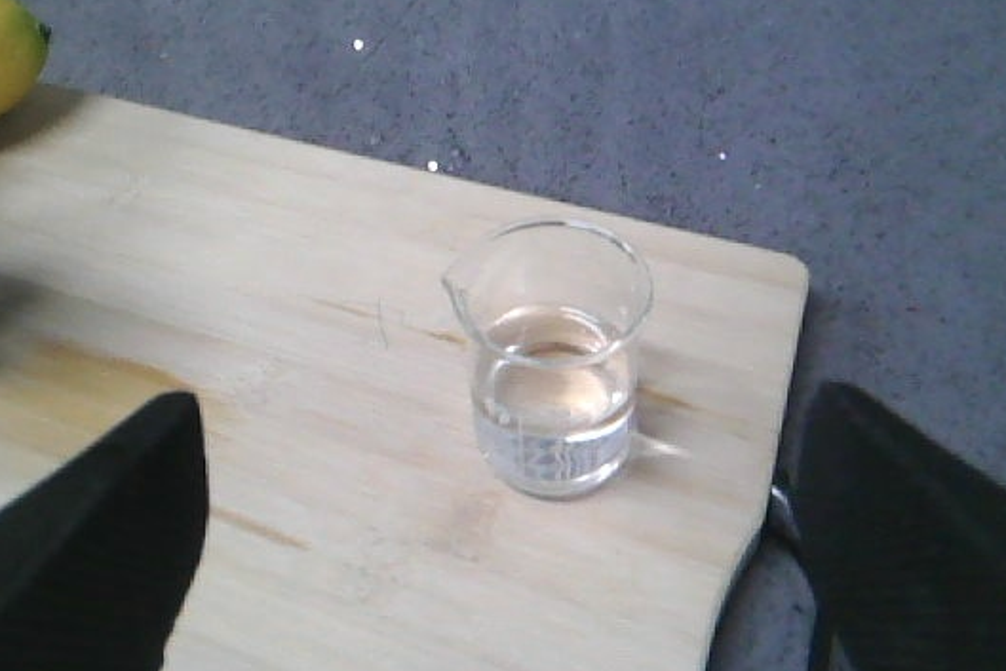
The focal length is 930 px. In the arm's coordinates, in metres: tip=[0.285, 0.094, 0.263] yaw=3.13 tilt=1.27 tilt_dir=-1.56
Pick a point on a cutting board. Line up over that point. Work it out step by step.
Cutting board: pixel (126, 253)
Where the gripper would land: below the image
Gap right in the image ≈ -0.141 m
Gap up in the image ≈ 0.174 m
Image right, in the arm's axes = (cos(yaw), sin(yaw)) = (cos(3.13), sin(3.13)) = (-1.000, 0.012)
Image up, in the arm's axes = (-sin(yaw), cos(yaw)) = (-0.012, -1.000)
Move = gap right × image right + gap up × image up = -0.141 × (-1.000, 0.012) + 0.174 × (-0.012, -1.000) = (0.139, -0.176) m
Target = tip + move = (0.285, 0.094) + (0.139, -0.176) = (0.424, -0.082) m
Distance to move = √(0.139² + (-0.176)²) = 0.224 m
Lined up to begin with (within 0.02 m)? 0.224 ≥ 0.02, so no
